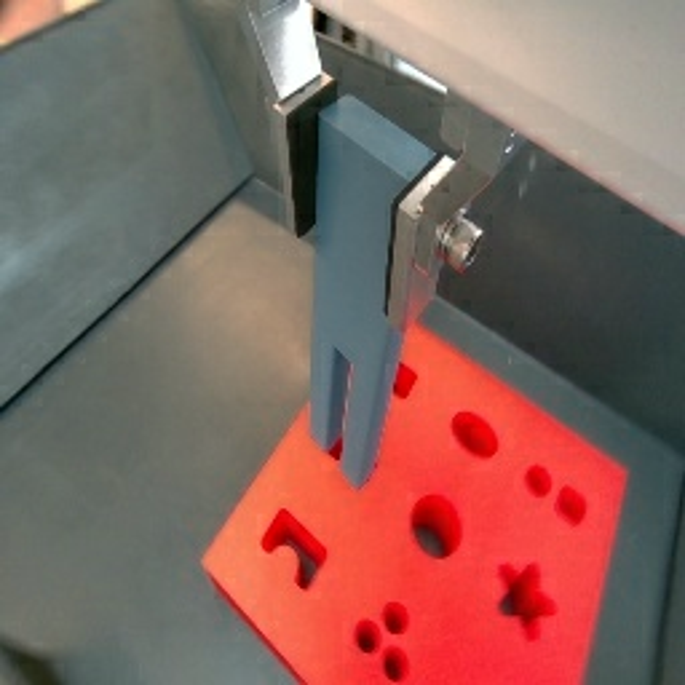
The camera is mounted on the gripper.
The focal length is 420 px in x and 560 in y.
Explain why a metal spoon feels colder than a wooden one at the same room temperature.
Metal conducts heat away from your hand faster than wood does.
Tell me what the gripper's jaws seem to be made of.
The jaws seem to be made of shiny metal, with dark pads on their inner faces.
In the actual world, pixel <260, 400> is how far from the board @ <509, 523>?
22.7 centimeters
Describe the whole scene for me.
A metal gripper holds a blue-grey piece with two prongs above a red board. The board has holes of various shapes, including round ones and a star-like one. It sits on a grey surface with dark grey panels around it.
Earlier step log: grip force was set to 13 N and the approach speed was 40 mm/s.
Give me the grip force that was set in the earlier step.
13 N
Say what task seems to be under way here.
The gripper seems to be inserting a blue two-pronged piece into matching holes in a red board.
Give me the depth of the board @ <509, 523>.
29.9 centimeters
